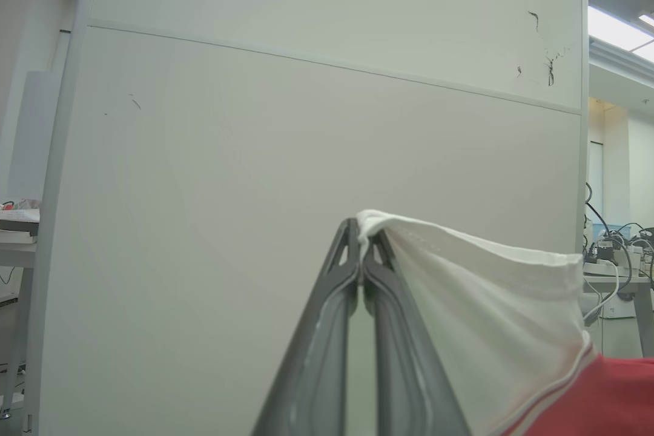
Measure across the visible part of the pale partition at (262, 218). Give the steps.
Actual span ≈ 124.9 cm
Edge pixels: (56, 218), (578, 218)
Span in the image = 578 - 56 = 522 px
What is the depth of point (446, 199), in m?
0.733
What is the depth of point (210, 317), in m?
0.596
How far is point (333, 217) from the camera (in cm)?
66.4
